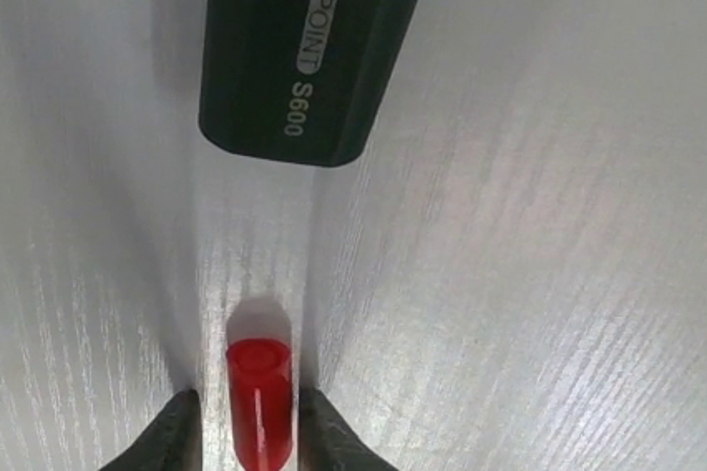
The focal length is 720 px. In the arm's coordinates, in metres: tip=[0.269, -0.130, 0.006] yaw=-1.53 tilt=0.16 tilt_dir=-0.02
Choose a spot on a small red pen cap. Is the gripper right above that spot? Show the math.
Small red pen cap: pixel (259, 357)
Where the gripper would land: (248, 398)
Gap right in the image ≈ 0.002 m
Gap up in the image ≈ 0.017 m
Image right, in the arm's axes = (cos(yaw), sin(yaw)) = (cos(-1.53), sin(-1.53)) = (0.041, -0.999)
Image up, in the arm's axes = (-sin(yaw), cos(yaw)) = (0.999, 0.041)
Move = gap right × image right + gap up × image up = 0.002 × (0.041, -0.999) + 0.017 × (0.999, 0.041) = (0.017, -0.001) m
New position = tip + move = (0.269, -0.130) + (0.017, -0.001) = (0.286, -0.131) m
Distance to move = √(0.017² + (-0.001)²) = 0.017 m
Lined up (within 0.02 m)? 0.017 < 0.02, so yes
